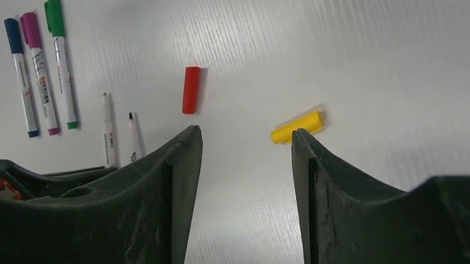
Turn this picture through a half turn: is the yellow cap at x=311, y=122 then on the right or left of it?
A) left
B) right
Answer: A
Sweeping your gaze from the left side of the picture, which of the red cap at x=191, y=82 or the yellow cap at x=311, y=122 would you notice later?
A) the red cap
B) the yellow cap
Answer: B
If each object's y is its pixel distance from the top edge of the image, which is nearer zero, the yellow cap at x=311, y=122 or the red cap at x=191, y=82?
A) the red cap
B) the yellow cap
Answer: A
